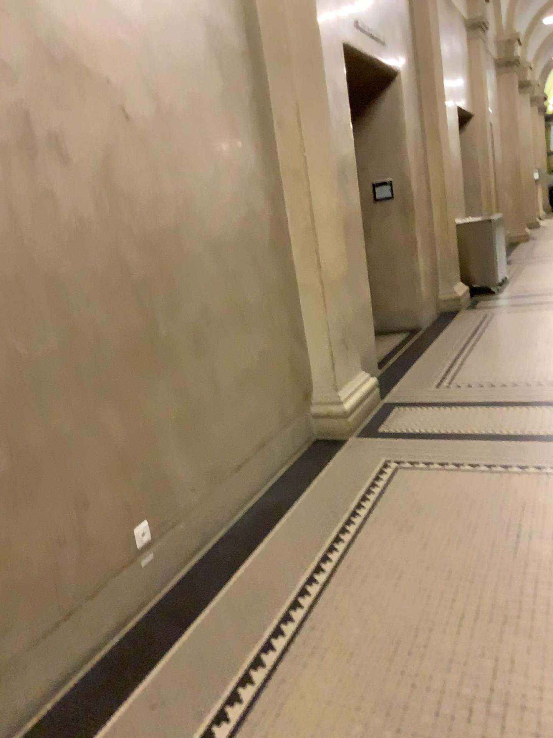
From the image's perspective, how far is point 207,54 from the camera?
121 inches

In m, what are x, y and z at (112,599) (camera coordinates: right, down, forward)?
(-0.62, 0.91, 2.32)

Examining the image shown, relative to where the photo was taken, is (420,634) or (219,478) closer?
(420,634)

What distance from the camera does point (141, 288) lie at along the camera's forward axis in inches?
100

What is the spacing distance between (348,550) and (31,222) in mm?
1807

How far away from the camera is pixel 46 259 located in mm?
2086

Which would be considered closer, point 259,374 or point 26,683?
point 26,683

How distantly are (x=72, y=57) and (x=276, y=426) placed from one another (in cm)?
218

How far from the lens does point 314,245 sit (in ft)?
12.7

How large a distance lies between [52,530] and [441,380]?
346 cm

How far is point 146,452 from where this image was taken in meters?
2.53

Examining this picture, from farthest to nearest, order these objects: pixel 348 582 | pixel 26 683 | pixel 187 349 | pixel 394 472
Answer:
pixel 394 472
pixel 187 349
pixel 348 582
pixel 26 683

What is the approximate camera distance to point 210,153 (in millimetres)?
3072

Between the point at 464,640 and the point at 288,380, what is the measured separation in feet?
6.65

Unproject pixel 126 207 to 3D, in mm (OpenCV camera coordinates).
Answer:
(-603, -622, 2480)

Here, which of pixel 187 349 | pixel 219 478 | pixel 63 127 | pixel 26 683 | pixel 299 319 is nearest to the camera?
pixel 26 683

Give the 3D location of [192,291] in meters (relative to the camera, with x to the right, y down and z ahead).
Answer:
(-0.39, -0.33, 2.89)

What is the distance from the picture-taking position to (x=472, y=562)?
2408 mm

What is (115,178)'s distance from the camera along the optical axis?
7.95ft

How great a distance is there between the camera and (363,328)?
484 cm

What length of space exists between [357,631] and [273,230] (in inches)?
92.8

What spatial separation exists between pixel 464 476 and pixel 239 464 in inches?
46.3
